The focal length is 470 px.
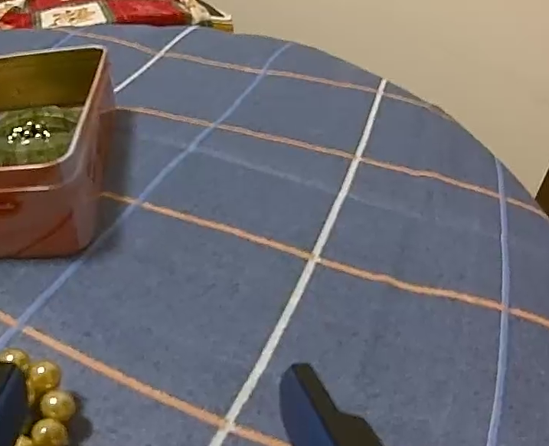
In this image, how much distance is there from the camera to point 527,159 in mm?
1147

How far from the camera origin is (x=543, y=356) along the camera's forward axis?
170 millimetres

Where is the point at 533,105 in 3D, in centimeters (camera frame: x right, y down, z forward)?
(69.6, -30.3, 106.7)

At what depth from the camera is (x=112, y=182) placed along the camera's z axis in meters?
0.24

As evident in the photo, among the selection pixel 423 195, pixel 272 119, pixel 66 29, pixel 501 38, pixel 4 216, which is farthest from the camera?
pixel 501 38

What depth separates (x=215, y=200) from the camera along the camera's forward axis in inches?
9.21

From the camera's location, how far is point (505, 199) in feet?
0.83

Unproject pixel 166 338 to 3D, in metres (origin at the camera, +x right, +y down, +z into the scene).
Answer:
(-0.040, 0.043, 0.169)

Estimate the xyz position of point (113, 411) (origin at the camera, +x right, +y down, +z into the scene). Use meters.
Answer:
(-0.052, 0.064, 0.142)

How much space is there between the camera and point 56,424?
0.390ft

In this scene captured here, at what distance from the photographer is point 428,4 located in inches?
44.52

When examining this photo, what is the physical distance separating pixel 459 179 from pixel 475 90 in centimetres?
106.3

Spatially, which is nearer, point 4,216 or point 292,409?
point 292,409

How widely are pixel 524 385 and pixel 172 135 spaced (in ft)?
0.76

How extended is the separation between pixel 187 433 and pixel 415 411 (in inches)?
3.17

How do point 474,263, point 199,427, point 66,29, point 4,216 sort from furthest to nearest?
point 66,29
point 474,263
point 4,216
point 199,427

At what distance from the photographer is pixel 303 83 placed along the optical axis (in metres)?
0.34

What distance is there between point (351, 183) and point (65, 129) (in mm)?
163

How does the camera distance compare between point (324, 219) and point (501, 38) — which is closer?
point (324, 219)

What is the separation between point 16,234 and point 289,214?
5.08 inches

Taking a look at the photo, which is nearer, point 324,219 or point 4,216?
point 4,216

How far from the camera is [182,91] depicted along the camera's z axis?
325 mm
